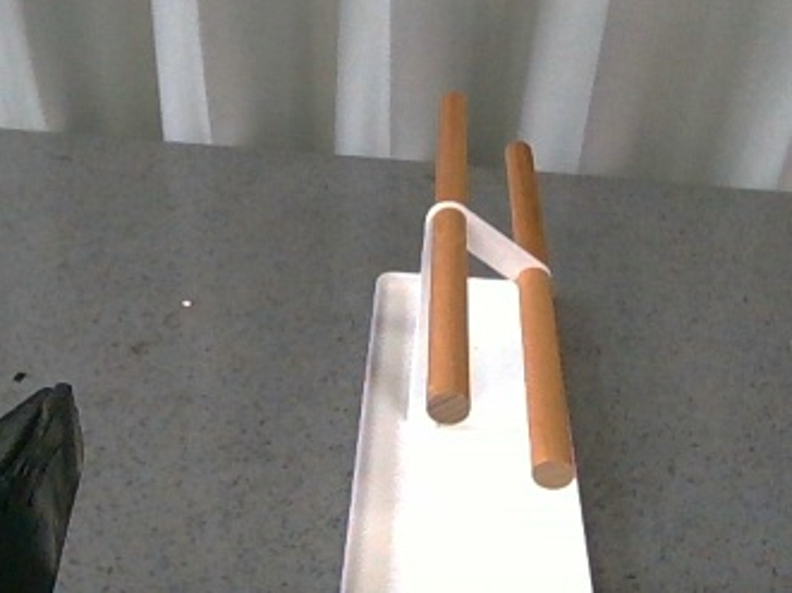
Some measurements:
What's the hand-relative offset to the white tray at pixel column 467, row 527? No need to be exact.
37 millimetres to the right, 271 millimetres down, 235 millimetres forward
